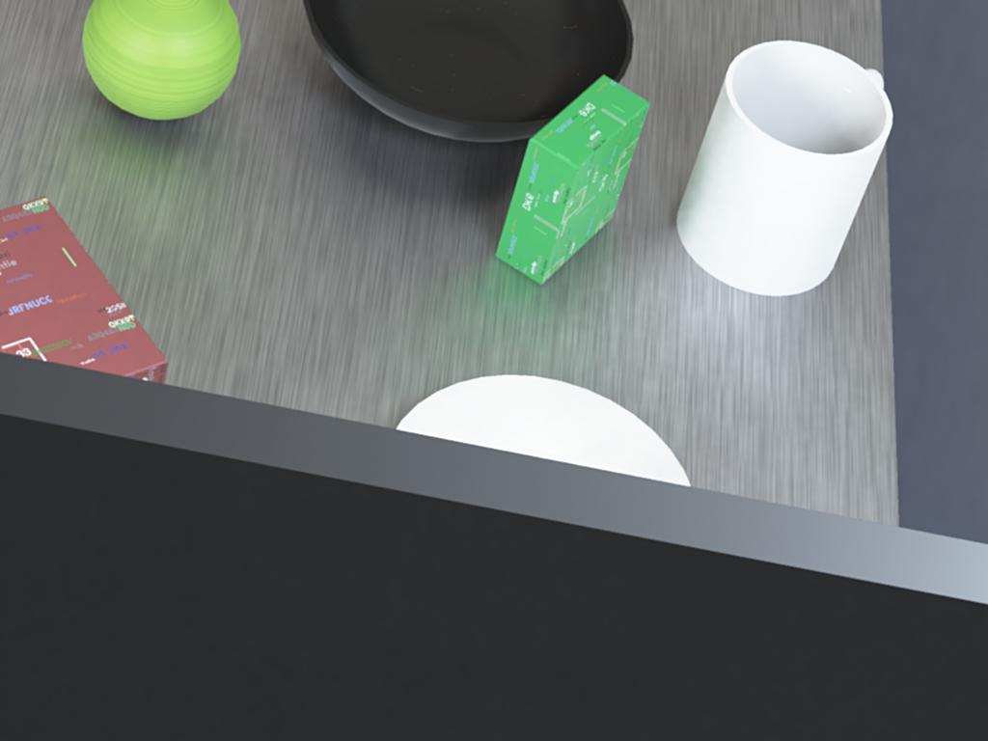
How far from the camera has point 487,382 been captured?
1.370 meters

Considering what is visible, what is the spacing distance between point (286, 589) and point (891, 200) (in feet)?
6.529

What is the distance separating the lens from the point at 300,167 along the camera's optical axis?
1473 mm

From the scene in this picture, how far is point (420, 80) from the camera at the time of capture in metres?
1.532

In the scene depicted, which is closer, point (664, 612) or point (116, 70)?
point (664, 612)

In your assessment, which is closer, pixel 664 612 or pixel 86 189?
pixel 664 612

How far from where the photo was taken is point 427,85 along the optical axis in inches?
60.26

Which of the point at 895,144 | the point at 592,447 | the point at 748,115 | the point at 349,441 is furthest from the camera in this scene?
the point at 895,144

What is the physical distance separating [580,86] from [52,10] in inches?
11.19

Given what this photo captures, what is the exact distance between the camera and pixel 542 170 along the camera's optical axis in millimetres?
1405

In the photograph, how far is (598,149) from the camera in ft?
4.608

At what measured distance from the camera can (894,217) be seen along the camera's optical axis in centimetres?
264.0

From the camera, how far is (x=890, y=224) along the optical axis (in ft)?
8.706

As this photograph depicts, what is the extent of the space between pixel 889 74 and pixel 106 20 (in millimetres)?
1477

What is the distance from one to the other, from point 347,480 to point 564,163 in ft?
2.312

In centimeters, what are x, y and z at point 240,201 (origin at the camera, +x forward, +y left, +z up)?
(144.7, 12.8, 8.6)

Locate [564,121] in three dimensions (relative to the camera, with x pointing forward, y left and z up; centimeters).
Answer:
(141.2, -3.5, 12.3)
